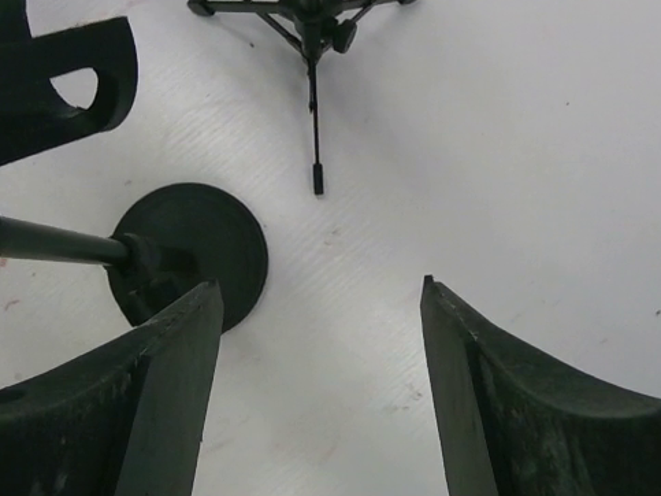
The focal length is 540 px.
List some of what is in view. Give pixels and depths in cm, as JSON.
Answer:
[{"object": "small black tripod stand", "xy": [307, 4], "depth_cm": 31.6}]

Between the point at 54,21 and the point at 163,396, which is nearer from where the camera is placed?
the point at 163,396

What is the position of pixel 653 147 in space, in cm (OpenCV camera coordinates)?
(26.0, -8.1, 41.9)

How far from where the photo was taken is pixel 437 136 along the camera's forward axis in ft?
1.36

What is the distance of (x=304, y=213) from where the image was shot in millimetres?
407

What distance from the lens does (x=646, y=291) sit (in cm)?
41.1

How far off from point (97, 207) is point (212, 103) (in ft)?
0.38

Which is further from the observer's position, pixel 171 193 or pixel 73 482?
pixel 171 193

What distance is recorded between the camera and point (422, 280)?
40.6 centimetres

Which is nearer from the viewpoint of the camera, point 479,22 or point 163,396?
point 163,396

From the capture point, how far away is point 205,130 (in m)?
0.41

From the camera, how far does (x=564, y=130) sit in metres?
0.42

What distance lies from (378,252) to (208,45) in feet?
0.68

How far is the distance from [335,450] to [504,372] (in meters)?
0.34

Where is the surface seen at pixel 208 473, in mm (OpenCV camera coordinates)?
(-87, 161, 392)

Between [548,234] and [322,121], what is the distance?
0.642 feet

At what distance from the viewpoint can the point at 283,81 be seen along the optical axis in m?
0.41

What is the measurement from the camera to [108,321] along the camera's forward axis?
15.62 inches
